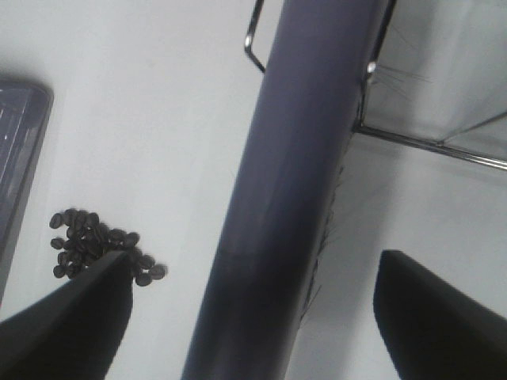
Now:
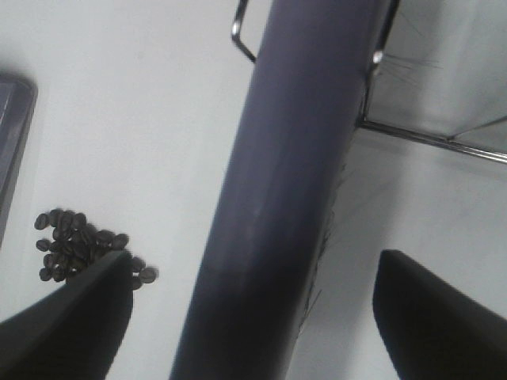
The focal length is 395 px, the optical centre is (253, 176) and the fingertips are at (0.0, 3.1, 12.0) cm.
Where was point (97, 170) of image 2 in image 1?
[109, 171]
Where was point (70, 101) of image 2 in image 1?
[84, 106]
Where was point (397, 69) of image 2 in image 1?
[390, 79]
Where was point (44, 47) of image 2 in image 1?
[60, 53]
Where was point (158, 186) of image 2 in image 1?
[167, 187]
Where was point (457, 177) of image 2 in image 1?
[447, 179]
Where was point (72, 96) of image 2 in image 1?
[87, 101]
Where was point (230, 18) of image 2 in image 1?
[243, 32]
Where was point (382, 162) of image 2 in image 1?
[377, 165]
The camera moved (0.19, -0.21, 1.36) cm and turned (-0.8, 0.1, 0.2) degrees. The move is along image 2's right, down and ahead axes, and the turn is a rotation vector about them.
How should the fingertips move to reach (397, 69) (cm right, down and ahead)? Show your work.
Same point in image 1: (390, 79)
Lens distortion: small
Without the rotation = (390, 79) rotated by (0.8, -0.1, -0.2) degrees = (389, 73)
Shift in x = 389 - 397 = -8 px, too small to triangulate
Estimated depth ≈ 18.3 cm
Right of the camera = (x - centre x) × depth / focal length = (397 - 253) × 18.3 / 395 = 6.7 cm
Down from the camera = (y - centre y) × depth / focal length = (69 - 176) × 18.3 / 395 = -5.0 cm
Offset = (right, down, depth) - fingertips = (6.7, -5.0, 18.3) - (0.0, 3.1, 12.0) = (6.7, -8.1, 6.3) cm
Between the fingers? no
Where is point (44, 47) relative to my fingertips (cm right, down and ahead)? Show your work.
Same point in image 1: (60, 53)
Lens distortion: small
Without the rotation = (60, 53) rotated by (0.8, -0.1, -0.2) degrees = (58, 47)
Shift in x = 58 - 44 = 14 px
Pixels from centre = 58 - 253 = -195 px
Depth = (focal length × move right - pixels from centre × move ahead) / shift = (395 × 0.19 - (-195) × 1.36) / 14 = (75.05 - (-265.2)) / 14 = 340.25 / 14 = 24.3 cm
Right of the camera ≈ -12.7 cm
Down from the camera ≈ -7.8 cm
Offset = (right, down, depth) - fingertips = (-12.7, -7.8, 24.3) - (0.0, 3.1, 12.0) = (-12.7, -10.9, 12.3) cm
Between the fingers? no
